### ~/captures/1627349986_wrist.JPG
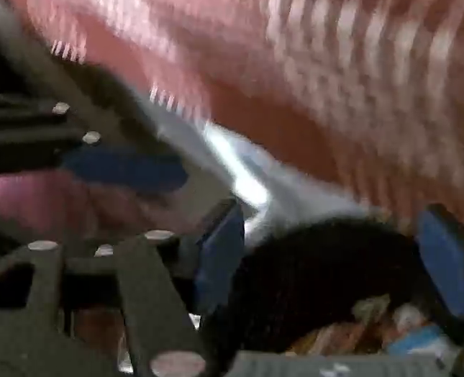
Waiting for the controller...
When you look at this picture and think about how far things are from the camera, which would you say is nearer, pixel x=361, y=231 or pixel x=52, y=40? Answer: pixel x=361, y=231
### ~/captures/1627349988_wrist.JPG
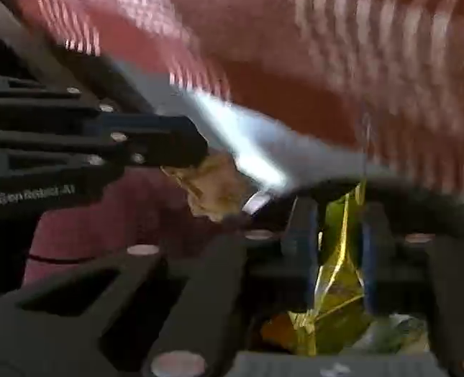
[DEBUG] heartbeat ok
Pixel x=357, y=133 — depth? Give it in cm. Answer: 29.6
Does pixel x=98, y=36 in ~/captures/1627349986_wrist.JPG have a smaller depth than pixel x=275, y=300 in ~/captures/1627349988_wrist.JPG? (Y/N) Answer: N
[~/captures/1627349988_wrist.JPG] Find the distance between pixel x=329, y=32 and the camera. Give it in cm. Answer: 22.9
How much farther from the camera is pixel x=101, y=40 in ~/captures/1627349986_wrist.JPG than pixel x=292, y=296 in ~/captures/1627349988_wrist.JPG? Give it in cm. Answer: 31.3
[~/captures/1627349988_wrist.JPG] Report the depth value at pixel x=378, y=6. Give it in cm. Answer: 20.7
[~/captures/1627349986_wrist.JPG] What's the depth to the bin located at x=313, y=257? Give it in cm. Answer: 42.1
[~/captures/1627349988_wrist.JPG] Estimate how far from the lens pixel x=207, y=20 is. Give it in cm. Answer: 30.2
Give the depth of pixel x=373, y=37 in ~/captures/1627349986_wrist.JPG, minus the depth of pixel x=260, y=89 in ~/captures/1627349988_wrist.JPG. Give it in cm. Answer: -17.5
